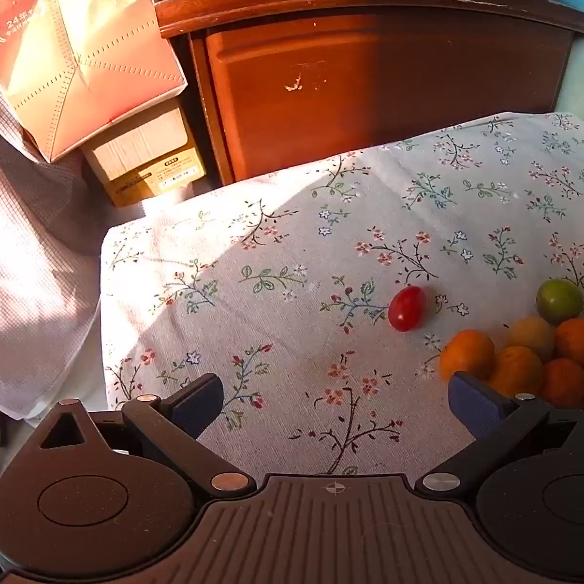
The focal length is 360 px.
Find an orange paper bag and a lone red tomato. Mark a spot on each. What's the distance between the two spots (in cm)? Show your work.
Orange paper bag: at (69, 51), depth ≈ 19.4 cm
Lone red tomato: at (406, 308), depth ≈ 20.2 cm
Difference in the image plane ≈ 34.5 cm
Depth difference = 20.2 - 19.4 = 0.8 cm
Distance = √(difference in the image plane² + depth difference²) = √(34.5² + 0.8²) = 34.5 cm
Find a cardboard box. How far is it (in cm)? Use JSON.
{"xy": [147, 158], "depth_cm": 35.6}
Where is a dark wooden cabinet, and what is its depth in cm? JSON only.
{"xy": [374, 90], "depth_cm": 29.2}
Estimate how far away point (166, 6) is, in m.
0.163
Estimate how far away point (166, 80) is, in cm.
26.5
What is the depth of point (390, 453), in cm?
16.6
